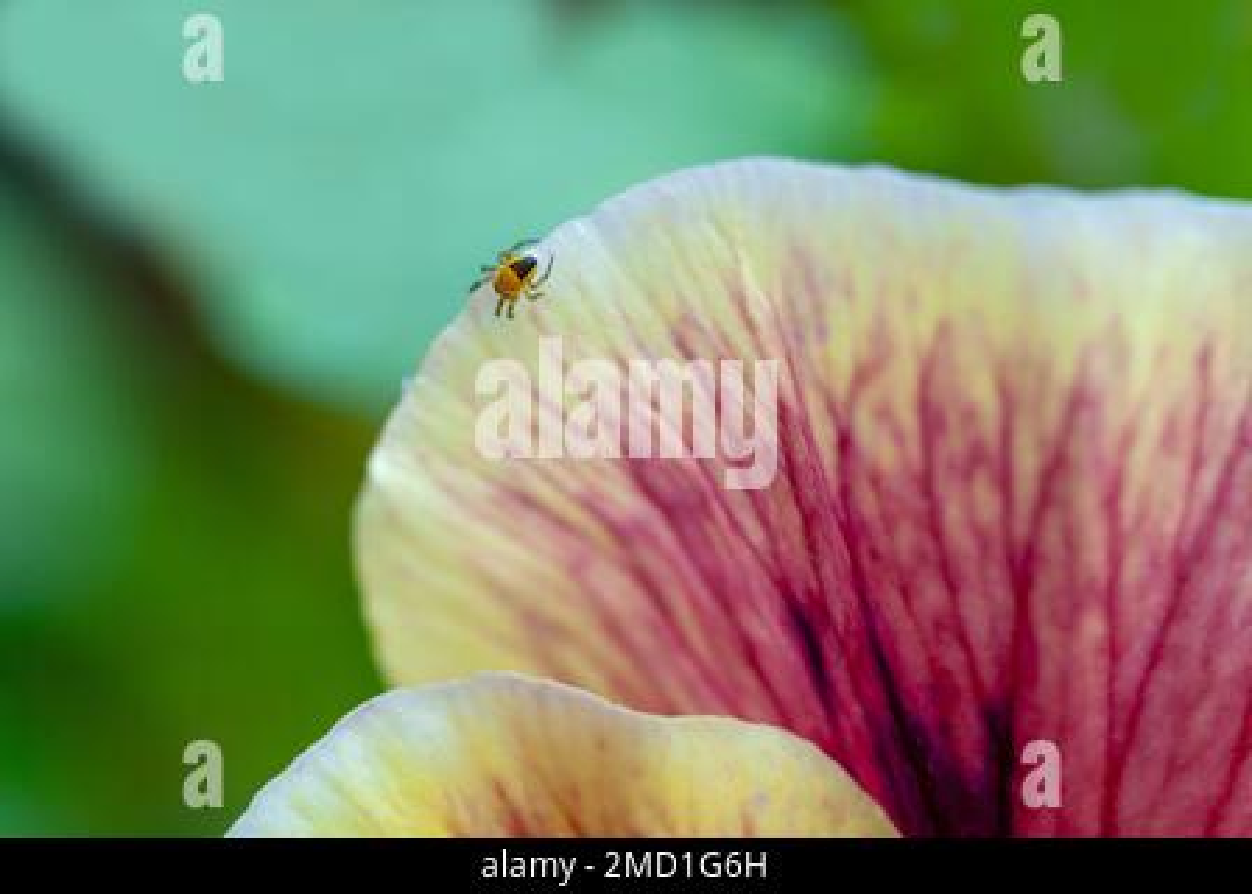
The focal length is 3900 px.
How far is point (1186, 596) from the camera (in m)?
0.110
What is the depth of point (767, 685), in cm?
11.6
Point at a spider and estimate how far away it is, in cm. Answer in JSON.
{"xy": [515, 277], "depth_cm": 11.2}
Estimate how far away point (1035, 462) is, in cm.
11.0
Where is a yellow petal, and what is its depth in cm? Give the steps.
Location: (551, 769)
Opposite edges: (261, 792), (881, 814)
Size in pixels = √((881 - 261)² + (814 - 792)²) = 620 px
Real size ≈ 1.7 cm
Depth = focal length × real size / size in pixels = 3900 × 1.7 / 620 = 10.7 cm
